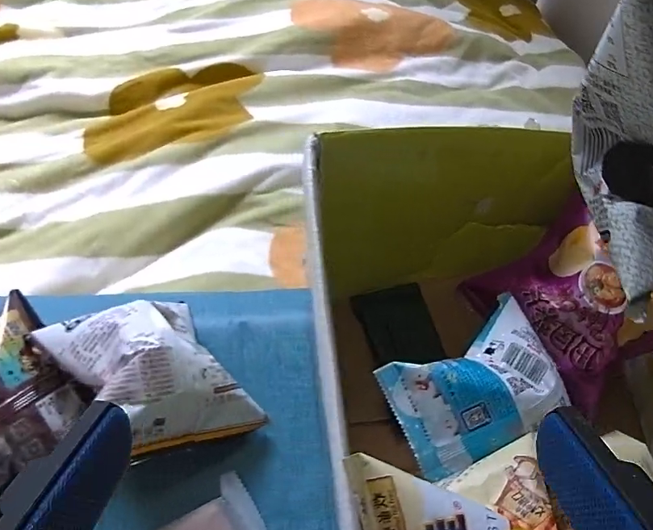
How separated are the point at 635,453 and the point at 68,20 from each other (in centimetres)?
114.1

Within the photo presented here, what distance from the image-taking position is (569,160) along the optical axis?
0.31 m

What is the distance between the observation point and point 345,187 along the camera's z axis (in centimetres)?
29.8

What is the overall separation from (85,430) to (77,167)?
684 mm

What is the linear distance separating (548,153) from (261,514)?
302mm

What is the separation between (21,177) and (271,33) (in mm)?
499

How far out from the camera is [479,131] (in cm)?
29.0

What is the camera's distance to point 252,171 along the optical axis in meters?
0.65

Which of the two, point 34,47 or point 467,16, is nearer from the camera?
point 34,47

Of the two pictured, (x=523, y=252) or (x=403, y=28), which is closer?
(x=523, y=252)

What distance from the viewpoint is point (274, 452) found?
30.4 cm

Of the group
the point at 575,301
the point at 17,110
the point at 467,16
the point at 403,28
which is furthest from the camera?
the point at 467,16

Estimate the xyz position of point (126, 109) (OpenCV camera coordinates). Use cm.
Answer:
(-33.3, -25.9, 75.2)

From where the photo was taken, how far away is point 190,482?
0.29 m

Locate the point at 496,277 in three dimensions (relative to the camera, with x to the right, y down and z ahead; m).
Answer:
(0.121, 0.009, 0.340)

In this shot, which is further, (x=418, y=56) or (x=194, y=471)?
(x=418, y=56)

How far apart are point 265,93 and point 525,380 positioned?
65.2 cm

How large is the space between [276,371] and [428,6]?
3.140 feet

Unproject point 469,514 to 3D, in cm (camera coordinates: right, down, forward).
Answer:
(5.6, 9.9, 17.4)

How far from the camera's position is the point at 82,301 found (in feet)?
1.22

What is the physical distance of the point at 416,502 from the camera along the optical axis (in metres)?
0.17

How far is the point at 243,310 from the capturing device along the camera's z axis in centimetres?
36.8

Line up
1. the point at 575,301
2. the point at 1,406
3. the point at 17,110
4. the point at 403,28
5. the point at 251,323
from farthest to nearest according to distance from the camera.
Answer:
the point at 403,28 > the point at 17,110 > the point at 251,323 > the point at 575,301 > the point at 1,406
